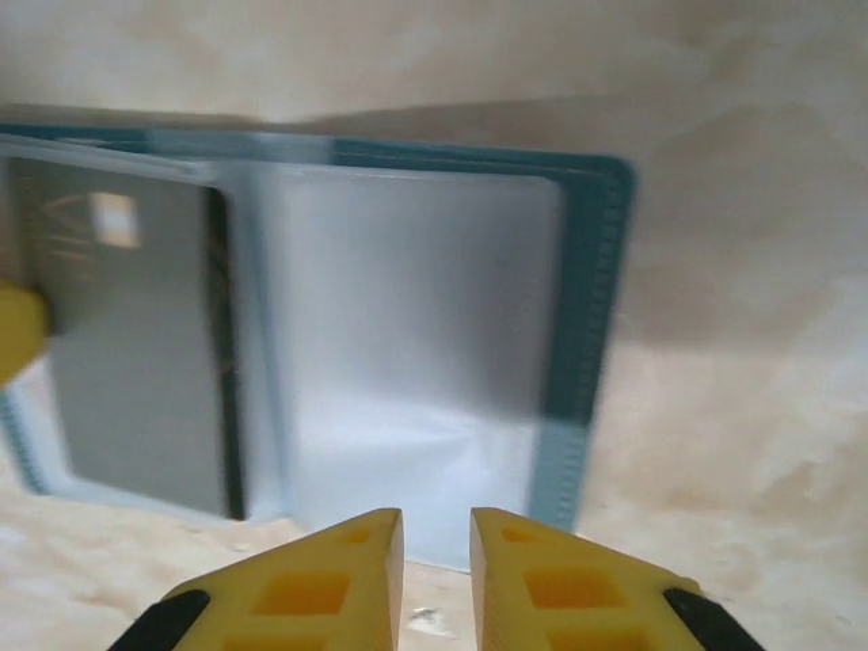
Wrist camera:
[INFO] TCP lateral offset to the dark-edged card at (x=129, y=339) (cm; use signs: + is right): -7
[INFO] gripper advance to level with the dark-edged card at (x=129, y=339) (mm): 44
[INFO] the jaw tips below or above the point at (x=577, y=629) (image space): above
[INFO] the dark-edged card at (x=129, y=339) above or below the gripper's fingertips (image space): above
